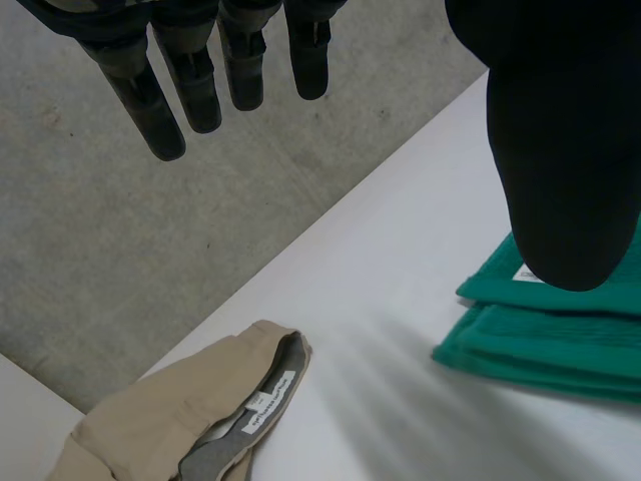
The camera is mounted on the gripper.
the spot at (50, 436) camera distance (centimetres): 61.6
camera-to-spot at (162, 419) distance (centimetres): 37.9
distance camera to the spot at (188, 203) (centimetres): 69.1
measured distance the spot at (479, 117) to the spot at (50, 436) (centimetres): 84.7
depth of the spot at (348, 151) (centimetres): 76.5
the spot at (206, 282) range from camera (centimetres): 72.4
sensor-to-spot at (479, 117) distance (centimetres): 62.5
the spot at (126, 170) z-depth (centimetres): 65.1
